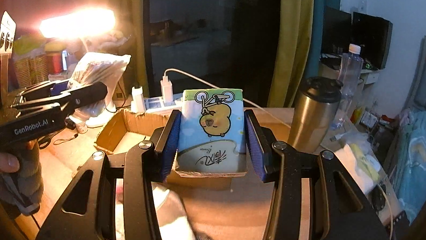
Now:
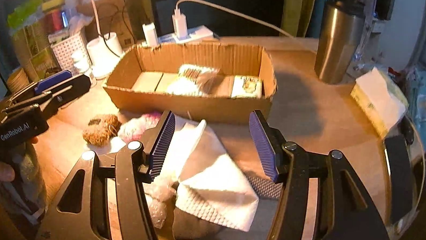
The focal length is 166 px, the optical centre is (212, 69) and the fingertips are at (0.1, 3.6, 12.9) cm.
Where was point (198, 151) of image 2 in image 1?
[163, 209]
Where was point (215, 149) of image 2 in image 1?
[176, 211]
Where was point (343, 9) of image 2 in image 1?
[316, 97]
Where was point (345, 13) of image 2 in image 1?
[317, 101]
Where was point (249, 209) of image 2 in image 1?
out of view
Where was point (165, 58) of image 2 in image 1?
[148, 124]
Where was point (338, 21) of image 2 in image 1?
[309, 108]
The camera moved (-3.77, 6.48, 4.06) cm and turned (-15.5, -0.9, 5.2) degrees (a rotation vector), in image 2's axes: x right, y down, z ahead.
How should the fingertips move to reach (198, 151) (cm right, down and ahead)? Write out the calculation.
In image 1: (163, 209)
Lens distortion: too large to triangulate
Estimated depth: about 18.2 cm
Right of the camera: about -1.6 cm
Down from the camera: about 9.8 cm
Offset = (right, down, depth) - fingertips = (-1.6, 9.8, 18.2) - (0.1, 3.6, 12.9) = (-1.7, 6.2, 5.3) cm
Between the fingers? no
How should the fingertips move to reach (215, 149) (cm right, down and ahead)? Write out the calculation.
In image 1: (176, 211)
Lens distortion: too large to triangulate
Estimated depth: about 19.6 cm
Right of the camera: about 0.4 cm
Down from the camera: about 10.3 cm
Offset = (right, down, depth) - fingertips = (0.4, 10.3, 19.6) - (0.1, 3.6, 12.9) = (0.3, 6.7, 6.7) cm
Between the fingers? no
